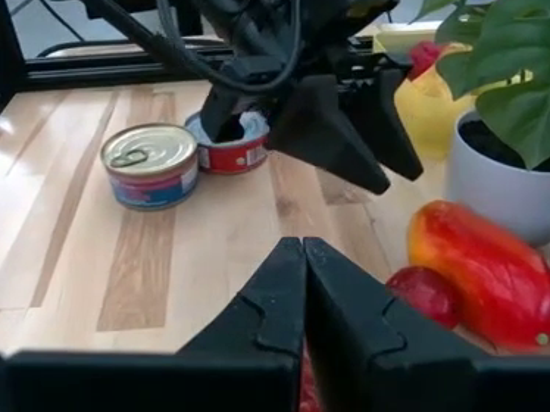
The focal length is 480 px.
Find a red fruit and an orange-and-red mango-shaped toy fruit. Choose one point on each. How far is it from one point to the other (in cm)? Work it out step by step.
Red fruit: at (418, 283), depth ~ 29.2 cm
Orange-and-red mango-shaped toy fruit: at (459, 244), depth ~ 30.7 cm
Difference across the image ~ 3.8 cm
Depth difference = 30.7 - 29.2 = 1.5 cm
Total distance = sqrt(difference across the image**2 + depth difference**2) = sqrt(3.8**2 + 1.5**2) = 4.1 cm
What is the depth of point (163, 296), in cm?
34.2
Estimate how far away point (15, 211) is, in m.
0.429
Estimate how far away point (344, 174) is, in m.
0.294
